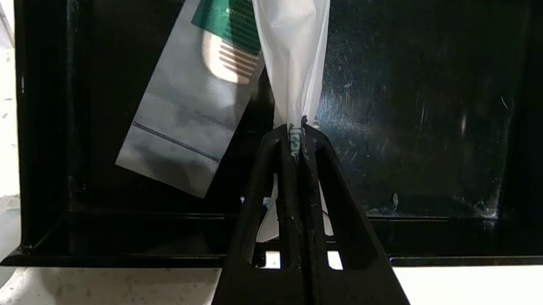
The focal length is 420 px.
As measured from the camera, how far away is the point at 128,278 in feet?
0.631

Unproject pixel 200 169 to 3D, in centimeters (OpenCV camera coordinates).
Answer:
(-3.0, 0.7, 17.4)

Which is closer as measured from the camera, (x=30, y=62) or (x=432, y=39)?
(x=30, y=62)

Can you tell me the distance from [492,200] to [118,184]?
0.557ft

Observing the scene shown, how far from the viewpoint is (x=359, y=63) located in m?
0.180

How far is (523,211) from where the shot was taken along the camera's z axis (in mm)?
190

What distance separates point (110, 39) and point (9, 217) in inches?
3.13

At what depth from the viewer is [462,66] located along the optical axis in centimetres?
18.8

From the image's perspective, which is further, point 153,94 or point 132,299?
point 132,299

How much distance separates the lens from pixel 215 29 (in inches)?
6.42

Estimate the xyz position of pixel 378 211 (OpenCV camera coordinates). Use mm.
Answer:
(48, 27, 192)

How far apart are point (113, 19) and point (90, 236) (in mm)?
83

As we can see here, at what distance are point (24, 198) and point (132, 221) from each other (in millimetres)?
46

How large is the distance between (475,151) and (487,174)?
1.3cm

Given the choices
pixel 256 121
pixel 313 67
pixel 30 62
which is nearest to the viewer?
pixel 30 62

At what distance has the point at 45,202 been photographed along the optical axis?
5.69 inches

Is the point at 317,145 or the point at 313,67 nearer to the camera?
the point at 317,145

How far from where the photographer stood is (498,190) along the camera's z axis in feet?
0.657

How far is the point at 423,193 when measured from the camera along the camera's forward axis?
194 millimetres

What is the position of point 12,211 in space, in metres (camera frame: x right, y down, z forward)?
(-0.102, 0.023, 0.162)

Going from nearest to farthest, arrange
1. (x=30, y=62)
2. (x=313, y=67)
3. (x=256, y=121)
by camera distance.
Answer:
(x=30, y=62), (x=313, y=67), (x=256, y=121)

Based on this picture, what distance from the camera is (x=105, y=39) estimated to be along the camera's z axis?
16.2cm

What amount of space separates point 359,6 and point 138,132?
10.5 centimetres
